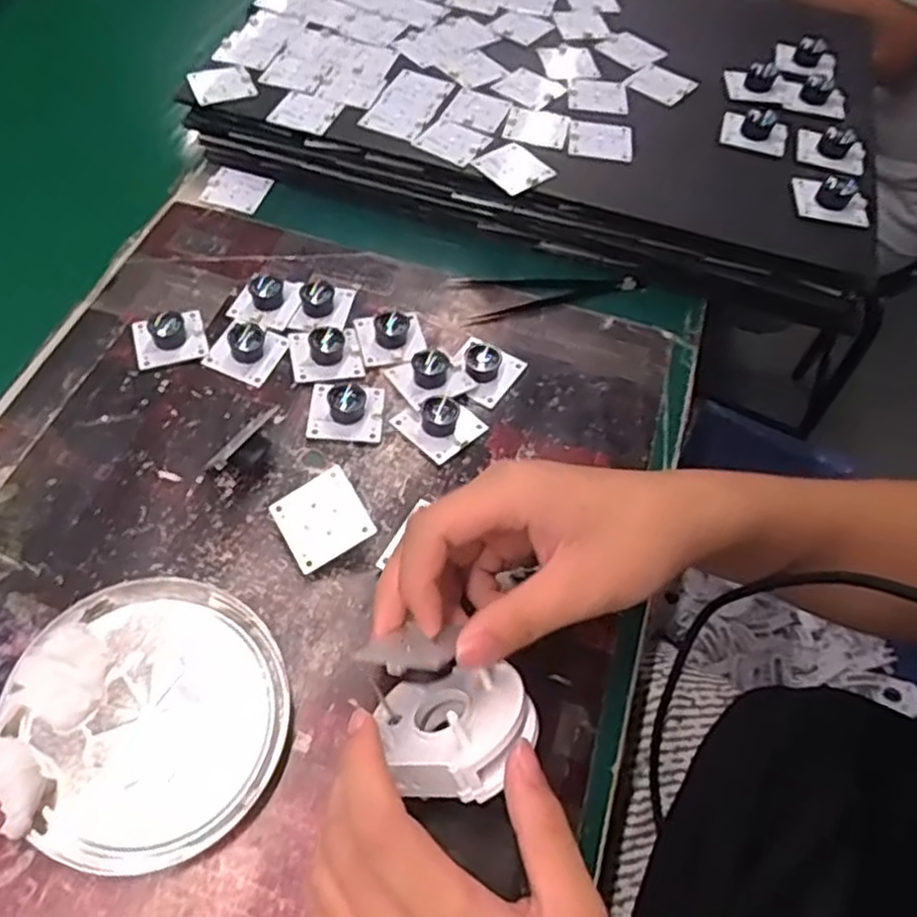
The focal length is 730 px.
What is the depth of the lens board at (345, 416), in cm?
43.3
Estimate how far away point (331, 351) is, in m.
0.446
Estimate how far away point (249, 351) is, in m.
0.447
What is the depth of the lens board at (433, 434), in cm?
43.0
